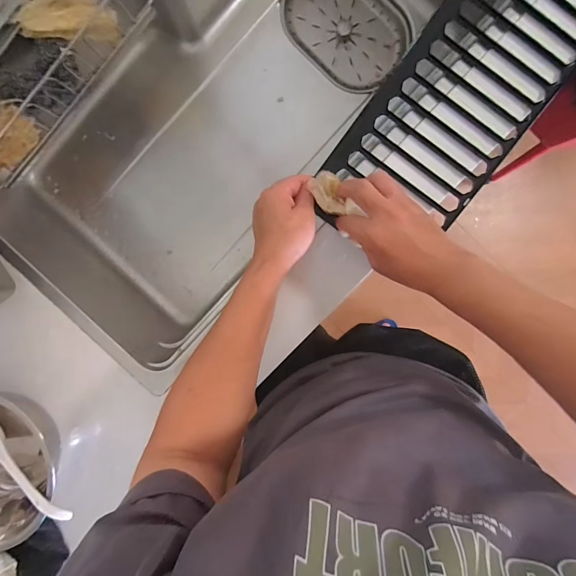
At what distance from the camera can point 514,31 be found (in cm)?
38.6

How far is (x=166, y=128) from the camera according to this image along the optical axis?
24.00 inches

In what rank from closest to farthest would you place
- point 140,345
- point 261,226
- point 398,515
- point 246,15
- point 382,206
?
point 398,515 < point 382,206 < point 261,226 < point 140,345 < point 246,15

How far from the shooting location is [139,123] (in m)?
0.601

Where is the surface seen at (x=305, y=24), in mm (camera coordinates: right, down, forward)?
(30, -452, 582)

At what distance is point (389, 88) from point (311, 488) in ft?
1.373

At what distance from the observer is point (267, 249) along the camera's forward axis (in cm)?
37.3

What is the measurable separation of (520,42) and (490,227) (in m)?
1.052

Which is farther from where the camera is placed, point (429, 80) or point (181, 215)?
point (181, 215)

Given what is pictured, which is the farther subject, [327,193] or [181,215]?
[181,215]

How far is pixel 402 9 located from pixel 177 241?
1.784ft

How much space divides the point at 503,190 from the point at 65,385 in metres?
1.431

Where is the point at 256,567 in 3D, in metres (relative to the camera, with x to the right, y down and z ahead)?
(-0.017, 0.142, 0.173)

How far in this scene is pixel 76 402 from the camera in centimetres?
46.3

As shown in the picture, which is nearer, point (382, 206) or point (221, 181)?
point (382, 206)

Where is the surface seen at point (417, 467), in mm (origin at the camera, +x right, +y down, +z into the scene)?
(98, 136, 259)

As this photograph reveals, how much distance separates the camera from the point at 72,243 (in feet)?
1.816

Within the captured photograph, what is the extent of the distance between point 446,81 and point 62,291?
0.551 m

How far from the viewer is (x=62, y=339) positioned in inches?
17.87

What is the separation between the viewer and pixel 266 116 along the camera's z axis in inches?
23.99

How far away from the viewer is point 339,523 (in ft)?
0.655

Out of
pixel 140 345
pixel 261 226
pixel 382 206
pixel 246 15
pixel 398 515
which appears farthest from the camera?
pixel 246 15

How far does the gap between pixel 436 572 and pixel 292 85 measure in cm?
65.4
